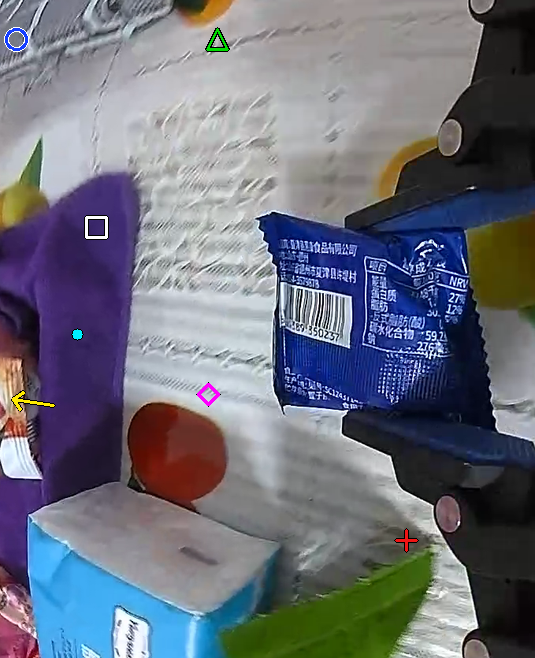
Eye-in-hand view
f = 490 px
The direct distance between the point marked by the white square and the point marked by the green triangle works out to 0.096 m.
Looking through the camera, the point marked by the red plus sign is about 0.143 m away.
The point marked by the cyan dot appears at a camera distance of 0.185 m.
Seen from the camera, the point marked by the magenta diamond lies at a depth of 0.181 m.
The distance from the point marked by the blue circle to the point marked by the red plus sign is 0.289 m.
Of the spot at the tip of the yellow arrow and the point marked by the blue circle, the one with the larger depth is the point marked by the blue circle.
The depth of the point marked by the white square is 0.196 m.
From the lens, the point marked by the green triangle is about 0.174 m away.
